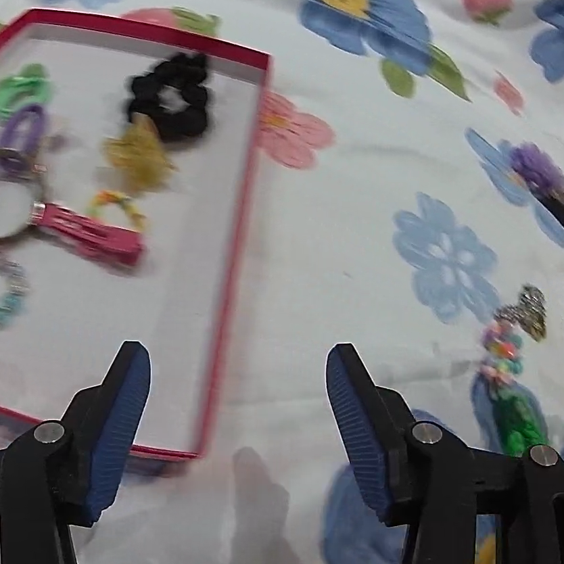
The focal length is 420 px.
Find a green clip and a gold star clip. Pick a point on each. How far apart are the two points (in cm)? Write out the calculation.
Green clip: at (22, 86), depth ≈ 24.7 cm
Gold star clip: at (137, 157), depth ≈ 22.0 cm
Difference in the image plane ≈ 11.3 cm
Depth difference = 24.7 - 22.0 = 2.7 cm
Total distance = √(difference in the image plane² + depth difference²) = √(11.3² + 2.7²) = 11.6 cm
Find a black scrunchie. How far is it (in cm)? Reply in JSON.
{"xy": [171, 97], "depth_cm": 26.7}
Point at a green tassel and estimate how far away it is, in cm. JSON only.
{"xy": [518, 421], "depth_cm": 20.0}
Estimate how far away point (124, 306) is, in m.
0.193
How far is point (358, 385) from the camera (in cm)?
9.4
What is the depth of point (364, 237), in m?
0.264
